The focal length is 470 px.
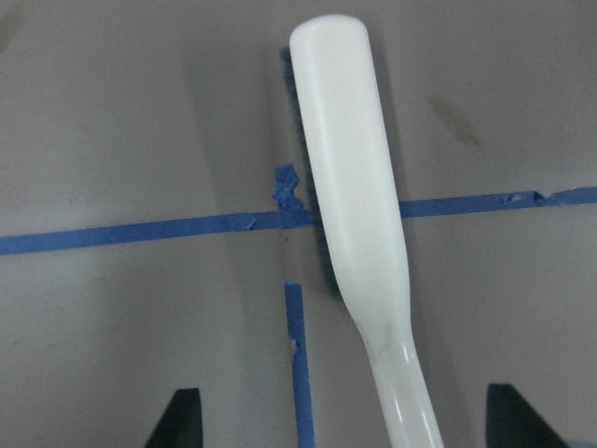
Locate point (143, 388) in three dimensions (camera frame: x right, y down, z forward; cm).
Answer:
(-9.0, 9.6, 27.1)

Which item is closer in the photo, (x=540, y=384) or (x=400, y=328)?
(x=400, y=328)

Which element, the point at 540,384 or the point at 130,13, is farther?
the point at 540,384

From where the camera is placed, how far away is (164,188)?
10.45 inches

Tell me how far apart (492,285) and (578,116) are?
0.12 metres

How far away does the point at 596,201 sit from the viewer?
286 mm

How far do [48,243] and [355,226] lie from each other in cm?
17.0

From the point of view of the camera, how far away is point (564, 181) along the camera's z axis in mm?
284

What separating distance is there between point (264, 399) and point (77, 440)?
0.11m

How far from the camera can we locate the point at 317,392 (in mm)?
278

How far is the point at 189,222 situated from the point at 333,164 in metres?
0.09

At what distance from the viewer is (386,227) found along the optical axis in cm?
23.9

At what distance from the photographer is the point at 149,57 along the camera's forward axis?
0.856ft

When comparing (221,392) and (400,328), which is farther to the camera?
(221,392)

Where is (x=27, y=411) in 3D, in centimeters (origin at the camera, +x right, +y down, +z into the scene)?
(-15.5, 10.7, 26.6)

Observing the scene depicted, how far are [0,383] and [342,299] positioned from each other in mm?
200

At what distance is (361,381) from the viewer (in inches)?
11.03

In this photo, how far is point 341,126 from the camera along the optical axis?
234 millimetres

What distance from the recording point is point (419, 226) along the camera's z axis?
0.28 meters

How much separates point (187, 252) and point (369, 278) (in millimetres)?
105

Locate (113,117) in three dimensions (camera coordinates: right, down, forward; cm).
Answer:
(-10.2, -5.9, 26.1)
